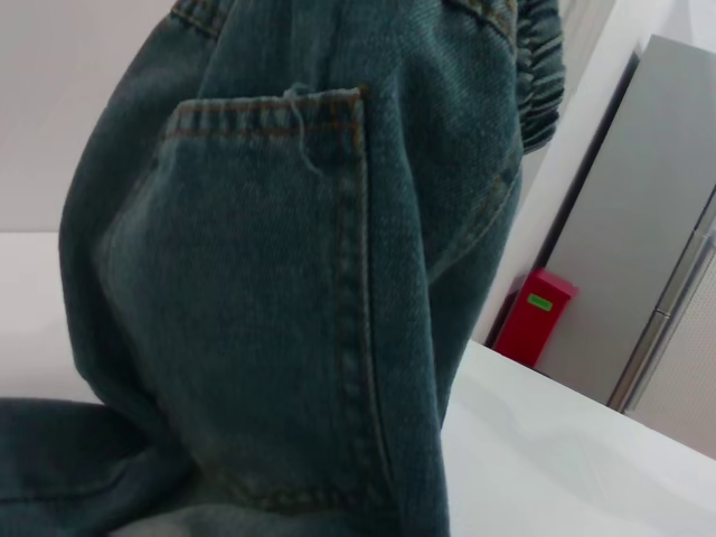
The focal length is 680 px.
1. Taking depth into account, what's the distance between the spot located at (660,223) and the spot at pixel (483,489)? No need to be exact. Tell me briefly.
Around 1333mm.
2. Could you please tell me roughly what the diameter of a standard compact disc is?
About 12 cm
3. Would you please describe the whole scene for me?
A piece of denim with a stitched pocket fills much of the view, held up close to the camera above a white surface. To the right, a small red box-like object stands by a tall, pale grey panel. The background is mostly plain and white.
4. The spot at pixel (678,511) vs the spot located at (660,223): is the first one nearer the camera? Reply YES or NO.
YES
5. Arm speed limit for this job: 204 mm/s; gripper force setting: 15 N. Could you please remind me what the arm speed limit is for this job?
204 mm/s
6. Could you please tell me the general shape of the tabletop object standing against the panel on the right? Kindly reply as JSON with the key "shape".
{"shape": "rectangular box"}
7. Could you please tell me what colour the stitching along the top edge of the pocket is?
The stitching is a brownish orange.
8. What is the true 3D distance from the spot at pixel (527,446) to the spot at pixel (624,366)? No need to be exact. Tell me briefly.
1275mm
